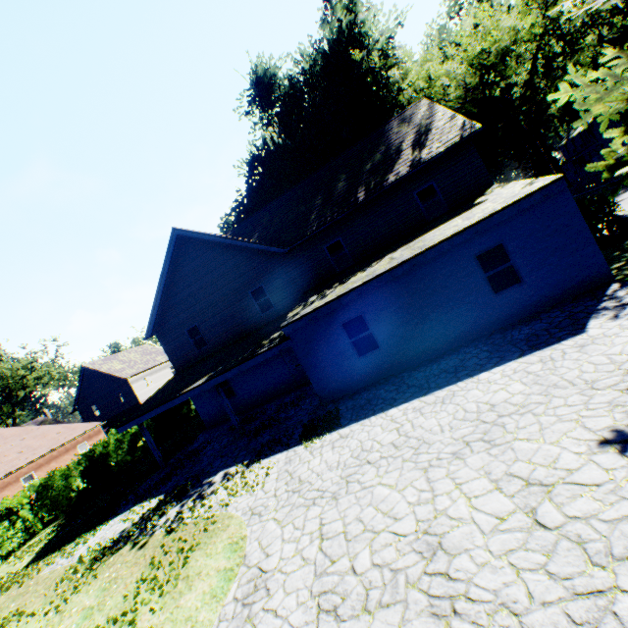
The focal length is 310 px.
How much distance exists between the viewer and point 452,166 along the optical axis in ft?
47.1

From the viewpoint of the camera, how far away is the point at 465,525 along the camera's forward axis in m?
4.19

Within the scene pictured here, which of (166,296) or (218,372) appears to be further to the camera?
(166,296)

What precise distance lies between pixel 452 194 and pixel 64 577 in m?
19.9

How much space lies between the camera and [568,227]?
9445 millimetres

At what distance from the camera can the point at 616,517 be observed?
3359mm

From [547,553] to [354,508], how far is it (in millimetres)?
3005

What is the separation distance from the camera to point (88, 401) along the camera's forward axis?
42.7m

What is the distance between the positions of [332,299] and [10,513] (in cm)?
2014

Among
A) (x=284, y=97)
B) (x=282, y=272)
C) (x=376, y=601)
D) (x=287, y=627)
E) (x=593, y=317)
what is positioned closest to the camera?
(x=376, y=601)

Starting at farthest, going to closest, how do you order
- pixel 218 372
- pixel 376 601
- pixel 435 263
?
pixel 218 372, pixel 435 263, pixel 376 601

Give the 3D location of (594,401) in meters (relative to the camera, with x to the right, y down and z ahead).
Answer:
(4.56, 1.43, 5.11)

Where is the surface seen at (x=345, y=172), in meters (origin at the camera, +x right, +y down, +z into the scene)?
(1.86, -8.26, 18.28)

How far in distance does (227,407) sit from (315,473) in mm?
7666

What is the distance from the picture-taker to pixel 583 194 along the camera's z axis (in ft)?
120

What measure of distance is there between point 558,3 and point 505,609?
11.6 metres

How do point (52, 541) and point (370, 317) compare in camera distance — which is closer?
point (370, 317)

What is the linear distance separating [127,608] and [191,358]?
14.1 metres

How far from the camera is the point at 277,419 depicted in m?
13.4

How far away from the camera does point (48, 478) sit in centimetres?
1727

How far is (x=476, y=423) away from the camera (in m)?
6.16

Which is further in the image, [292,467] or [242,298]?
[242,298]

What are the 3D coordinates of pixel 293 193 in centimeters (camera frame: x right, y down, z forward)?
(-132, -791, 2066)
